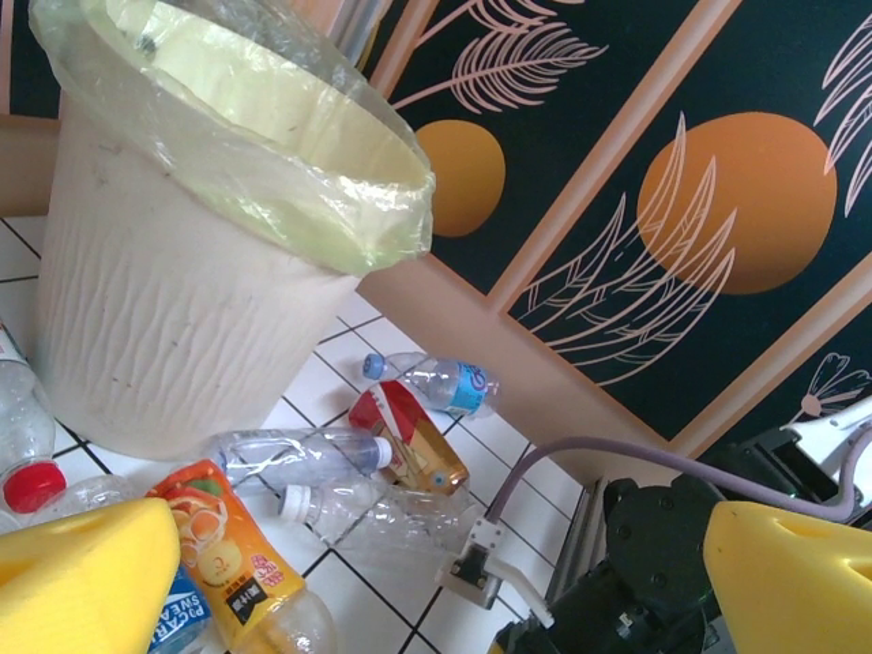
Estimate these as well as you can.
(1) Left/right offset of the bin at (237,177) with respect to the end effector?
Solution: 11 cm left.
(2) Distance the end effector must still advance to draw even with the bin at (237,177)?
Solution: 24 cm.
